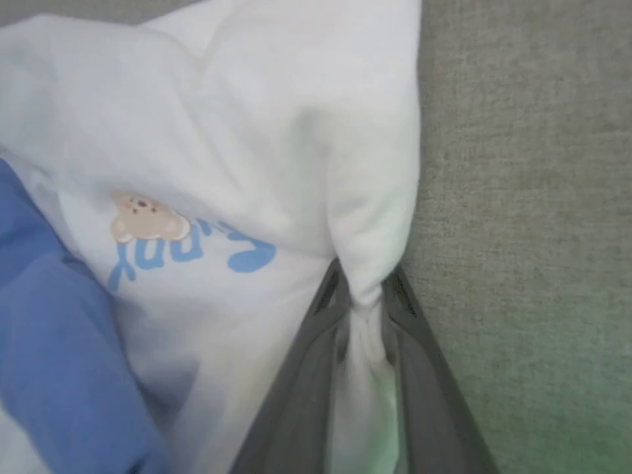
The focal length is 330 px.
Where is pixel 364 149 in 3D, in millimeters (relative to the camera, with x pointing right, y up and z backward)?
(12, 22, -80)

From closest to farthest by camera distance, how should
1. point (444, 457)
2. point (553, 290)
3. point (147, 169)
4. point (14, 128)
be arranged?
1. point (444, 457)
2. point (553, 290)
3. point (147, 169)
4. point (14, 128)

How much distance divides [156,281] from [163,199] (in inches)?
1.05

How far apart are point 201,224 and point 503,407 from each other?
0.325ft

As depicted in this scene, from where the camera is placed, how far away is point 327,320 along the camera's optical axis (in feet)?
0.247

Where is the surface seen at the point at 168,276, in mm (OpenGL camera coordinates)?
(-47, -13, -109)

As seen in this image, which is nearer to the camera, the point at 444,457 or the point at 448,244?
the point at 444,457

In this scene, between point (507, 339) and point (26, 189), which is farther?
point (26, 189)

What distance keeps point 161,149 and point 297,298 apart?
5.8cm

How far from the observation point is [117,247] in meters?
0.116

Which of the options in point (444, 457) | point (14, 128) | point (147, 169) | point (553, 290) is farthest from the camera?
point (14, 128)

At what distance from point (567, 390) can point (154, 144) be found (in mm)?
126

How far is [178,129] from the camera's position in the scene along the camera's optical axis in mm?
99

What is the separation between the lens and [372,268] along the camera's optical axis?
0.269 ft

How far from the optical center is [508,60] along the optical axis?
0.243 ft

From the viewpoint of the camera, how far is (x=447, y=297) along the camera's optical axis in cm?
8.3

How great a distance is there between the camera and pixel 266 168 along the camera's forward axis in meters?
0.091

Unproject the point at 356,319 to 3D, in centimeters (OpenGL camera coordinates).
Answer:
(1.1, -2.2, -8.4)

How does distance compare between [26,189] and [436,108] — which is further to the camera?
[26,189]

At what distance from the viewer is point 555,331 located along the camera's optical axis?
0.230 ft

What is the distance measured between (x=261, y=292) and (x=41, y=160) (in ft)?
0.311

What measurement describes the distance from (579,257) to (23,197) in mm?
180

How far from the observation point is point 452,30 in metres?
0.081
